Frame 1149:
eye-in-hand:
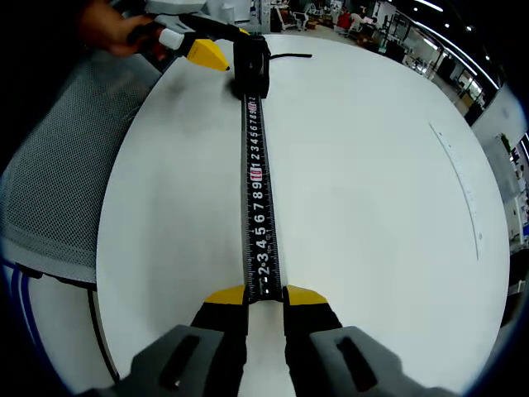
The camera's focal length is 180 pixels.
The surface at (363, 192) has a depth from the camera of 15.3 centimetres.
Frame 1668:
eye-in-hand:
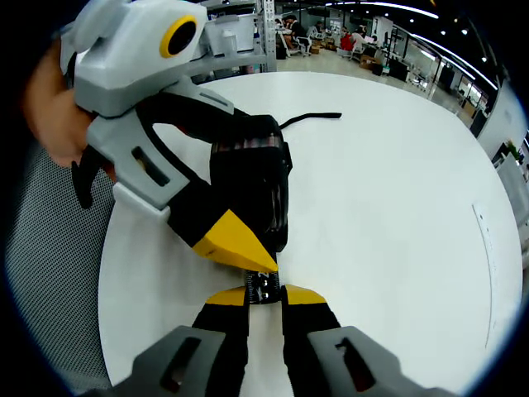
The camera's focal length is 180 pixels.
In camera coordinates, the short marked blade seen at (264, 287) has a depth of 10.9 centimetres.
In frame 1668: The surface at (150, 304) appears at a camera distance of 11.4 centimetres.
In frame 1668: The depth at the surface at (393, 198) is 15.4 centimetres.
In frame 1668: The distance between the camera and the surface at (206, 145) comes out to 21.0 centimetres.
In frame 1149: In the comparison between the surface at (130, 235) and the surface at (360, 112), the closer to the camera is the surface at (130, 235).
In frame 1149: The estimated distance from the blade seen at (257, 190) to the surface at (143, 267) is 12.8 centimetres.
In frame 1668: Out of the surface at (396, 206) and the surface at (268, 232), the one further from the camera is the surface at (396, 206).
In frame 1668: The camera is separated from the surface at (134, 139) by 6.4 centimetres.
